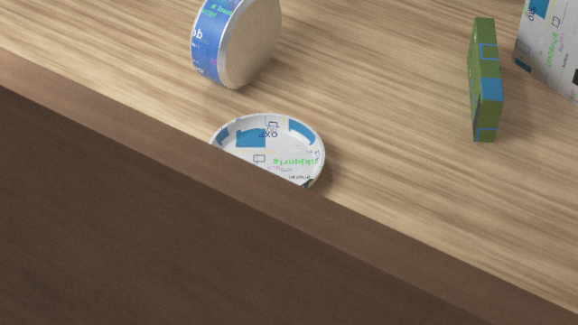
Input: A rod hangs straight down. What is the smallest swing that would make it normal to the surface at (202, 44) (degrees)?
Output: around 72°
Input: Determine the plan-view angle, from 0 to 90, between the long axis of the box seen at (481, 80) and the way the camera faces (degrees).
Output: around 5°
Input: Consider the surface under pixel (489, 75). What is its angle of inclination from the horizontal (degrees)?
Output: around 0°
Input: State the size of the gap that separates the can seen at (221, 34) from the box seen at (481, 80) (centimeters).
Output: around 15.8 centimeters
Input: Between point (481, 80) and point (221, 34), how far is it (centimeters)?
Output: around 20.0 centimeters
